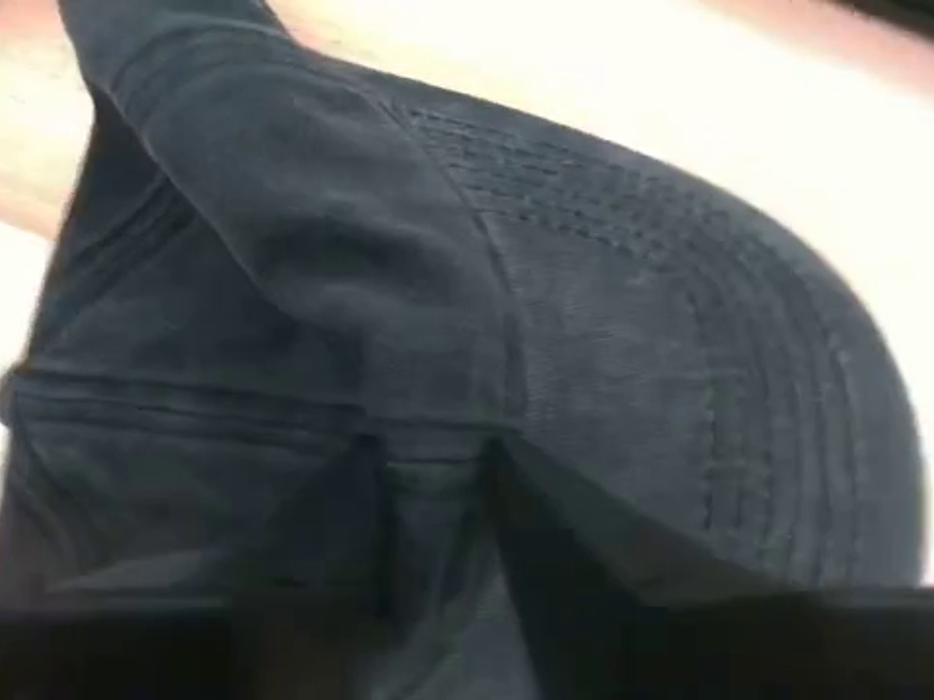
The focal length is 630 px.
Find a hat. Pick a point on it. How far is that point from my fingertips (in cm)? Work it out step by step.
Where the fingertips would meet: at (443, 461), depth: about 10.9 cm
Hat: at (384, 279), depth: about 13.0 cm
Forward = object depth - fingertip depth = 13.0 - 10.9 = 2.1 cm
Right of the fingertips: about -1.0 cm
Down from the fingertips: about -3.4 cm
Straight-line distance = sqrt(forward^2 + right^2 + down^2) = sqrt(2.1^2 + (-1.0)^2 + (-3.4)^2) = 4.1 cm
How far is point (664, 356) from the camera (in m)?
0.141
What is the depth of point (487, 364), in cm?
13.1
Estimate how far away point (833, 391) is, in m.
0.142
